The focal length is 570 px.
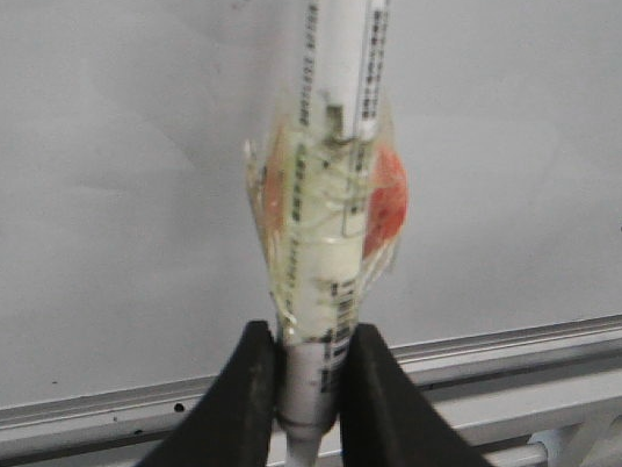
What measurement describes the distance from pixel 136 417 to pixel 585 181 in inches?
6.59

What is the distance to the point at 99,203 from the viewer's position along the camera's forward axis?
5.63 inches

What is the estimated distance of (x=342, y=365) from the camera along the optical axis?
0.362 feet

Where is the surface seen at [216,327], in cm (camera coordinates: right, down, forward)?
(-3.0, 3.0, 18.5)

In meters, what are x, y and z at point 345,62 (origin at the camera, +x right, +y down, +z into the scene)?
(0.005, -0.026, 0.086)

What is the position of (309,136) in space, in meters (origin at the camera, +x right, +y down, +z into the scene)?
(0.000, -0.016, 0.091)

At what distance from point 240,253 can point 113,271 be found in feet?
0.115

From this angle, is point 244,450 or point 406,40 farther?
point 406,40

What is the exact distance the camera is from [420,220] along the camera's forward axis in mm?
177

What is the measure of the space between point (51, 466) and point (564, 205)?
20.4cm

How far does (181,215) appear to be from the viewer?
0.498 ft

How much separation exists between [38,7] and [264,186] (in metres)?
0.056

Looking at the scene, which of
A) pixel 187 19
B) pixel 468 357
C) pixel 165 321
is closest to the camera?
pixel 187 19

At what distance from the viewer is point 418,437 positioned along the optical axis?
3.03 inches

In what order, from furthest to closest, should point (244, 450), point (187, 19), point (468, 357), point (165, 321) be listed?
point (468, 357) → point (165, 321) → point (187, 19) → point (244, 450)

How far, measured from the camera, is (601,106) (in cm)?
16.7

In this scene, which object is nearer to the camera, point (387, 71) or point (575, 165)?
point (387, 71)

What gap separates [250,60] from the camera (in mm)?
128

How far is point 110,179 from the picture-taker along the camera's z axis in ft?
0.456

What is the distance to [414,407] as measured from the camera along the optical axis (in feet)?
0.277

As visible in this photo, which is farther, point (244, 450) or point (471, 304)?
point (471, 304)

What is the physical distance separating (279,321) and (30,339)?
0.093 metres

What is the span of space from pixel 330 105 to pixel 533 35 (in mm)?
84
